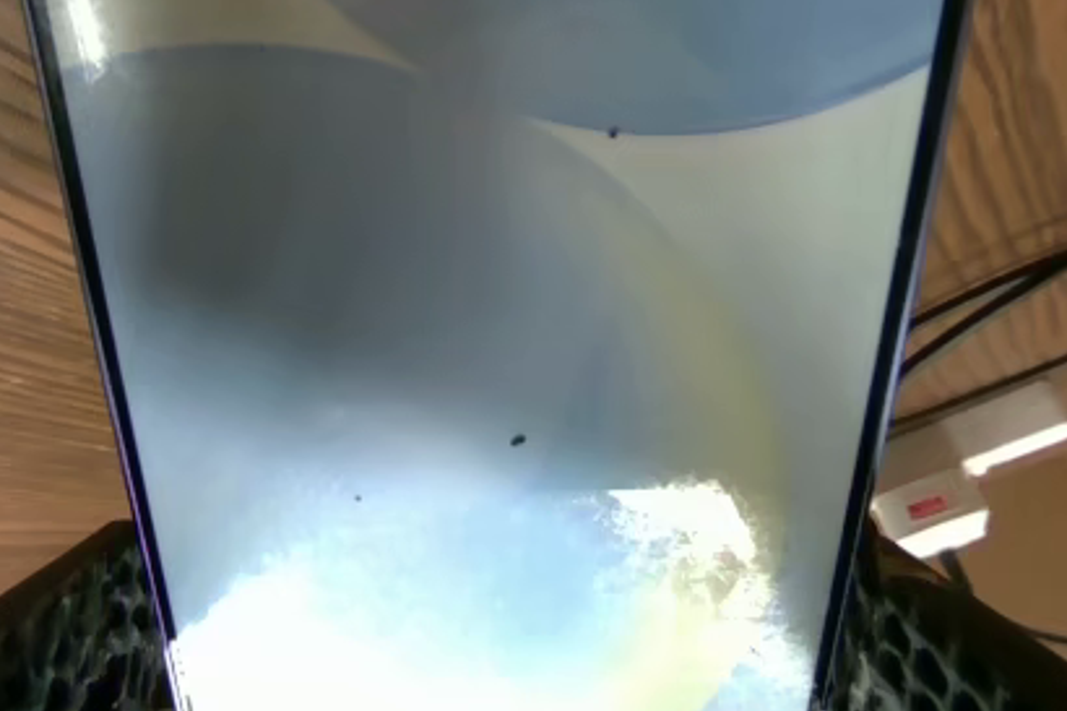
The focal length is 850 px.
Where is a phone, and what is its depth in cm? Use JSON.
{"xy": [495, 89], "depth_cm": 7.1}
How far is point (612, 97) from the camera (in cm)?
7.0
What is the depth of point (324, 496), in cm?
8.6
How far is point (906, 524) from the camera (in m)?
0.429
